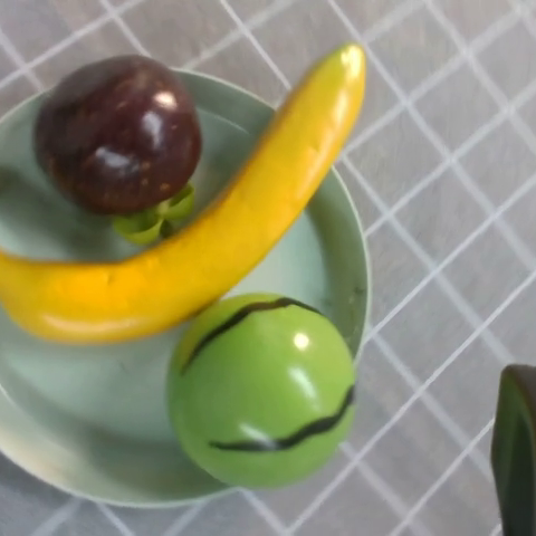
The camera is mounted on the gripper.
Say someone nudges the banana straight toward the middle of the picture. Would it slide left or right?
right
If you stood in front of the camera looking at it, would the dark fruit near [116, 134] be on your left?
no
